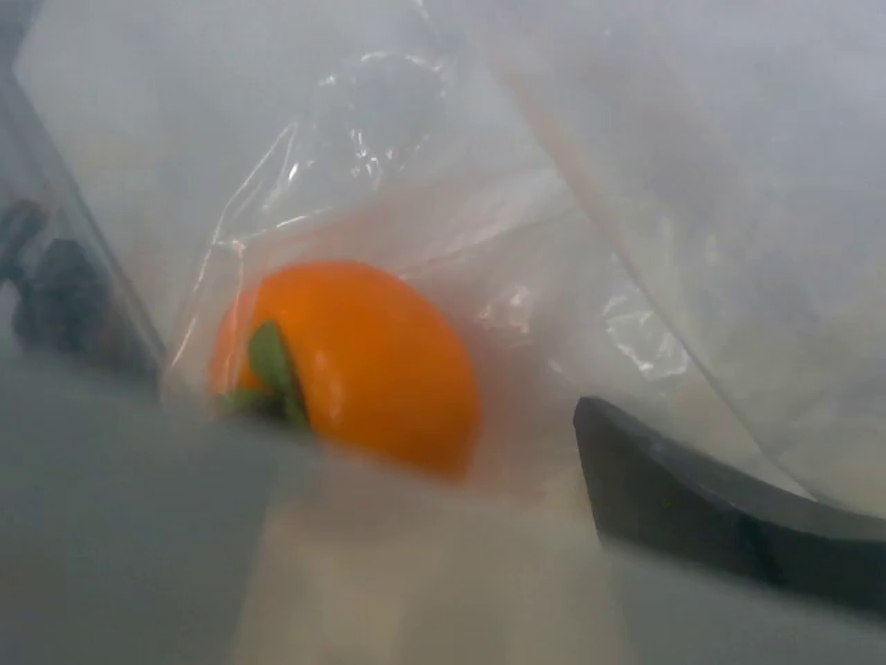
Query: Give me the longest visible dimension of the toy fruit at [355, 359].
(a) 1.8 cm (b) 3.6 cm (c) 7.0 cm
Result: (c) 7.0 cm
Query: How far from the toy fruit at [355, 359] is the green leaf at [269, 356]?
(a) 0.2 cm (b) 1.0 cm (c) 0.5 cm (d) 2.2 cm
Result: (d) 2.2 cm
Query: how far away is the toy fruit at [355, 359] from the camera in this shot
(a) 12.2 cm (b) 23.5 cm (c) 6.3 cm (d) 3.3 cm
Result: (a) 12.2 cm
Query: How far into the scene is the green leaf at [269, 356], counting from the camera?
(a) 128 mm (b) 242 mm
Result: (a) 128 mm
